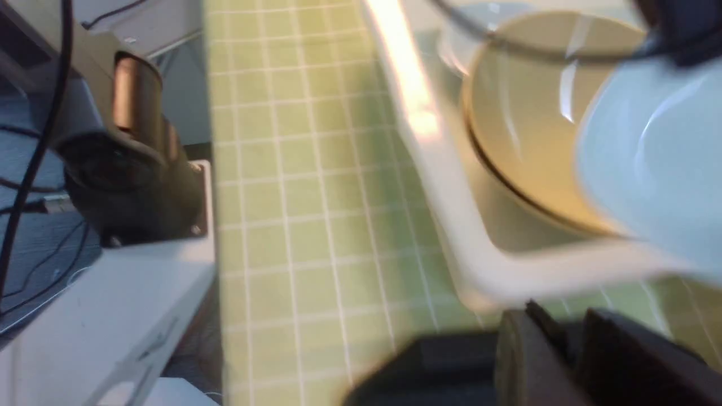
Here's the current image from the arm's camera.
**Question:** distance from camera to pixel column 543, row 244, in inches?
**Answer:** 19.2 in

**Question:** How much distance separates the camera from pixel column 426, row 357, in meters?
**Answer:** 0.407 m

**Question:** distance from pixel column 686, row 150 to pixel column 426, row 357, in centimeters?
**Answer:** 23.6 cm

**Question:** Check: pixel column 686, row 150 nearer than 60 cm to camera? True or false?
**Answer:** true

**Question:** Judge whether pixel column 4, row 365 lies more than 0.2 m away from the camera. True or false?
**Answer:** true

